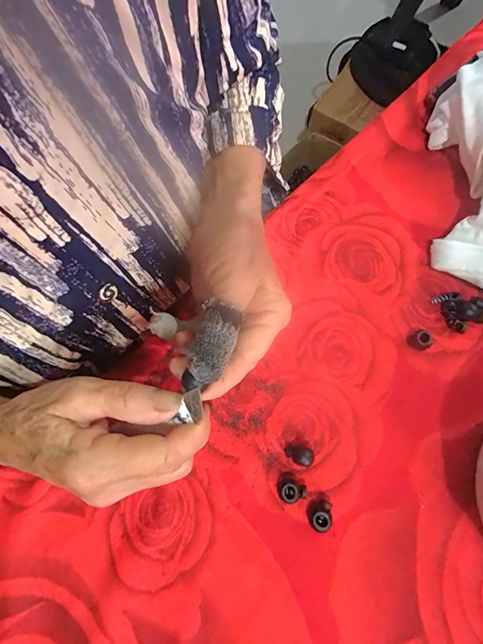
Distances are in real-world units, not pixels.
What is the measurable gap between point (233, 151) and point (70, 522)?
0.932 ft

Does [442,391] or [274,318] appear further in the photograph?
[442,391]

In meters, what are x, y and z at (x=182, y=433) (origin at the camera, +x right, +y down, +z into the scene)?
(-0.032, 0.061, 0.189)

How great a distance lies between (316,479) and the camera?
9.71 inches

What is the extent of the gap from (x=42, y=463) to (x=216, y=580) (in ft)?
0.461

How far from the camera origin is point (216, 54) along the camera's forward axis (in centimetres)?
23.1

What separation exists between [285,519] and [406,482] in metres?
0.088

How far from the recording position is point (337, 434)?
255mm

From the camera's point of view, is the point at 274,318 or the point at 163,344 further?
the point at 163,344

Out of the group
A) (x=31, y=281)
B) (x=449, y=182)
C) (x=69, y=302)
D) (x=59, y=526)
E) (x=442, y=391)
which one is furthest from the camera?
(x=449, y=182)

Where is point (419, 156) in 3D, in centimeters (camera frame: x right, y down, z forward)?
(16.2, -15.0, 31.4)

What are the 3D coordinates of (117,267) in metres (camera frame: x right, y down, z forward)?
(-0.078, -0.034, 0.218)

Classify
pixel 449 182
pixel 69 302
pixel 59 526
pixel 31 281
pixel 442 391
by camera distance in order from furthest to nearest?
pixel 449 182 > pixel 442 391 > pixel 59 526 > pixel 69 302 > pixel 31 281

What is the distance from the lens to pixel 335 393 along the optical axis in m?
0.262

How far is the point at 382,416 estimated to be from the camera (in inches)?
10.11

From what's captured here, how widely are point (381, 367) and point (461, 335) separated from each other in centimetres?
6.8

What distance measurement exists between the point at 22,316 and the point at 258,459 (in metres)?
0.177

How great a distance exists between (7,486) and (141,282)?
172 mm

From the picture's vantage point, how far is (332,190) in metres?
0.308

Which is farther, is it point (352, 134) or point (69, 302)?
point (352, 134)

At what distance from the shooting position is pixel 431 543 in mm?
230

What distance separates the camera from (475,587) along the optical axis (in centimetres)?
22.0

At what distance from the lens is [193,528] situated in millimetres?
234
